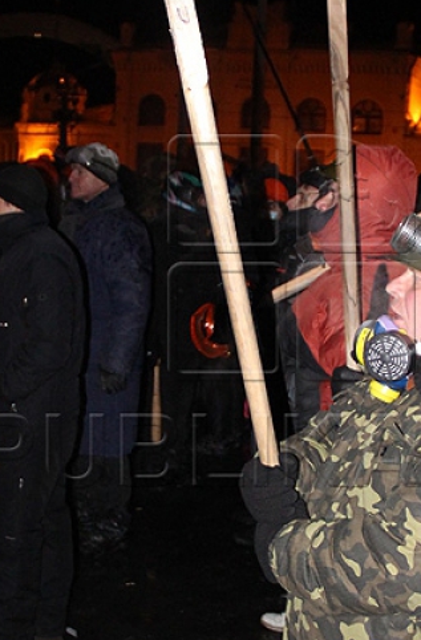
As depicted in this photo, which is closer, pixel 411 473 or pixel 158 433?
pixel 411 473

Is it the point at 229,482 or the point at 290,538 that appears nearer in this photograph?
the point at 290,538

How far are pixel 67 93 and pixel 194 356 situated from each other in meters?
34.3

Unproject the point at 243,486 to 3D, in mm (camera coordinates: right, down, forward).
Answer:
(90, 443, 2608)

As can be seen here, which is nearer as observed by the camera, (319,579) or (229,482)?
(319,579)

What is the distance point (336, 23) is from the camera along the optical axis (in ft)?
9.66

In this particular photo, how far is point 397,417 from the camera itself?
2.29 m

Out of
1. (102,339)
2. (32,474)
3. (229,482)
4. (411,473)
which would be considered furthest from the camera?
(229,482)

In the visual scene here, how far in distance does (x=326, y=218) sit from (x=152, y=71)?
41026 mm

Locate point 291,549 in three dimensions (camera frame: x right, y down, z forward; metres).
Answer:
(0.20, 0.55, 2.36)

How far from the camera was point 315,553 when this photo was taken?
2.29 m

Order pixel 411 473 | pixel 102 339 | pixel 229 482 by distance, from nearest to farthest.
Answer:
1. pixel 411 473
2. pixel 102 339
3. pixel 229 482

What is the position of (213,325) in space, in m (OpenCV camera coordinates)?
(0.03, 0.05, 8.65)

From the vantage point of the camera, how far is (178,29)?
7.79ft

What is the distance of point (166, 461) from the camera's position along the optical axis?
26.8ft

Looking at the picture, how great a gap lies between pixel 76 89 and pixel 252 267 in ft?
117

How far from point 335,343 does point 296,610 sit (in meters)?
2.56

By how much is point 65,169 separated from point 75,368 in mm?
2942

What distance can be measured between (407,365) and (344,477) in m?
0.32

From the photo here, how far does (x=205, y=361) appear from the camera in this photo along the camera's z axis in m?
8.64

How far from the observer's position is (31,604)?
187 inches

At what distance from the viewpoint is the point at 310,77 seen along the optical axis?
41410mm

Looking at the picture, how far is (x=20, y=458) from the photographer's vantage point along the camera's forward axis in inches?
182
